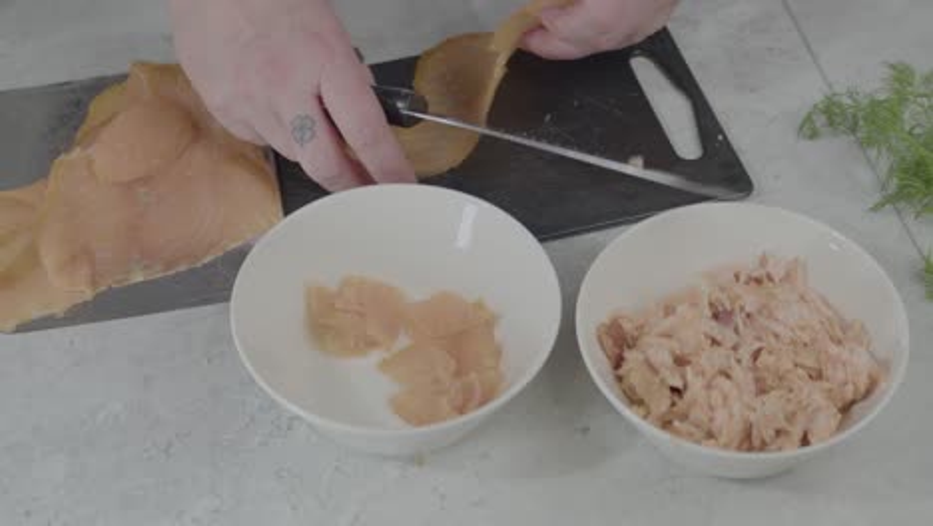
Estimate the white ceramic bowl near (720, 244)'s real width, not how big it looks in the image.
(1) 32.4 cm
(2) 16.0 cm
2
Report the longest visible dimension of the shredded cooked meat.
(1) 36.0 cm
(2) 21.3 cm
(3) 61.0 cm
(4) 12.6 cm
4
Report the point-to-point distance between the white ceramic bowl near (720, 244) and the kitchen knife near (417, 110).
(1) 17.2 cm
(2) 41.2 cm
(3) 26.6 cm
1
